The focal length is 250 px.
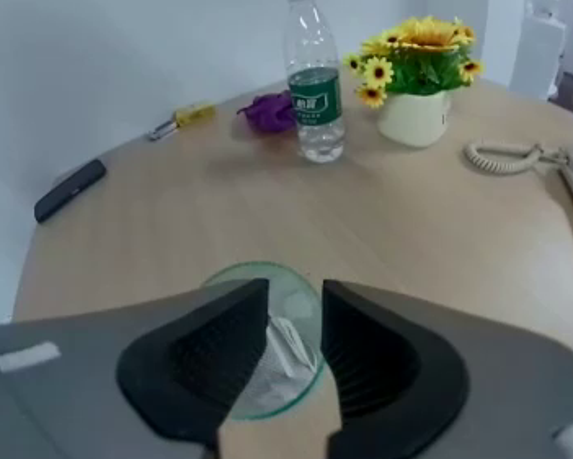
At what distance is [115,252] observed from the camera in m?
0.309

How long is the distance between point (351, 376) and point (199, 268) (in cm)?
20.9

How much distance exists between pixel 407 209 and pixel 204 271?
0.232 meters

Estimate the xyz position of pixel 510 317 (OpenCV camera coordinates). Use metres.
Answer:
(0.187, 0.088, 0.170)

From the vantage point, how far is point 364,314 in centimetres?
8.4

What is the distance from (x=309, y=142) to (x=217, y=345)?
0.283m

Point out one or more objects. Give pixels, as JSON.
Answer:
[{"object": "cup", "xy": [294, 301]}]

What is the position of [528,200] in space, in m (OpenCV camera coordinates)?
(0.288, -0.017, 0.222)

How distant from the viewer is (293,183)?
323mm

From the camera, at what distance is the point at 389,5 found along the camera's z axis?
21.82 inches

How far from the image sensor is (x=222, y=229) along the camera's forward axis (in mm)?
299

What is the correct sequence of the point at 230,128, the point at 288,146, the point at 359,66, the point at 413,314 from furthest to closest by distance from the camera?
1. the point at 230,128
2. the point at 288,146
3. the point at 359,66
4. the point at 413,314

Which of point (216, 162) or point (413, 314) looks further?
point (216, 162)

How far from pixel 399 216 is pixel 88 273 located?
39.6cm

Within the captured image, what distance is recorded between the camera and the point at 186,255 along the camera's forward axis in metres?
0.285

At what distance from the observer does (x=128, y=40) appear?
36.9 centimetres

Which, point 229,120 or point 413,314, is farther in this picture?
point 229,120

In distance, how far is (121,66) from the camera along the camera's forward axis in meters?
0.400
